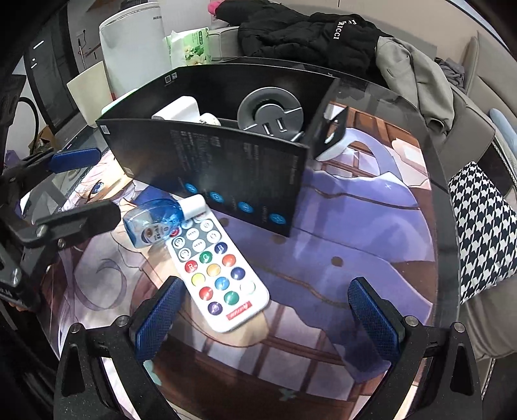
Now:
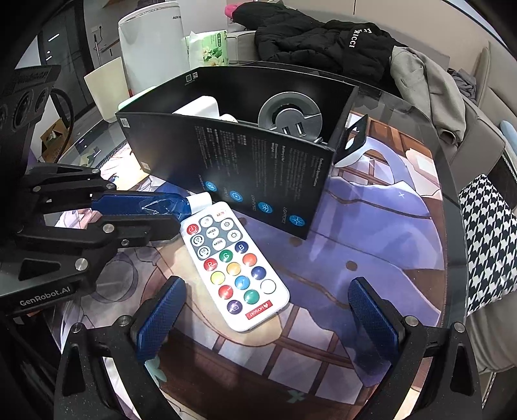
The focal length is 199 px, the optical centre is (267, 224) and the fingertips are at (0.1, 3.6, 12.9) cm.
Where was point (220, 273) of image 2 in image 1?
[201, 274]
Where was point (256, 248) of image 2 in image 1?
[235, 249]
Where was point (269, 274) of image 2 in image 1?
[249, 275]
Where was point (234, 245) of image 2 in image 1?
[213, 246]
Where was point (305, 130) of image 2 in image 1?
[286, 125]
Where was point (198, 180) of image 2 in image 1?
[179, 182]
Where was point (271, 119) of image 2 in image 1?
[251, 115]
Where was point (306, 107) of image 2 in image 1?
[286, 101]
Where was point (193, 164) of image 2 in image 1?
[173, 167]
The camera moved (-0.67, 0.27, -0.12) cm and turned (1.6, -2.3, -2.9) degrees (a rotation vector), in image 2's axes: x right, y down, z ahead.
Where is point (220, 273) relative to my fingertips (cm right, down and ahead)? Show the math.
In image 1: (201, 274)
Lens distortion: too large to triangulate
Estimated depth ≈ 11.4 cm
Right of the camera = (x − centre x) × depth ÷ focal length = (220 − 267) × 11.4 ÷ 199 = -2.7 cm
Down from the camera = (y − centre y) × depth ÷ focal length = (273 − 224) × 11.4 ÷ 199 = 2.8 cm
From the fingertips = (right, down, depth) − fingertips = (-2.7, 2.8, 11.4) − (0.1, 3.6, 12.9) = (-2.8, -0.8, -1.5) cm
Between the fingers? maybe
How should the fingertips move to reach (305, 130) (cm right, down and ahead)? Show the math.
In image 1: (286, 125)
Lens distortion: small
Corrected for the turn = (286, 125) rotated by (-1.6, 2.3, 2.9) degrees = (299, 133)
Shift in x = 299 − 305 = -6 px, too small to triangulate
Estimated depth ≈ 16.6 cm
Right of the camera ≈ 3.4 cm
Down from the camera ≈ -8.6 cm
From the fingertips = (right, down, depth) − fingertips = (3.4, -8.6, 16.6) − (0.1, 3.6, 12.9) = (3.3, -12.2, 3.7) cm
Between the fingers? no
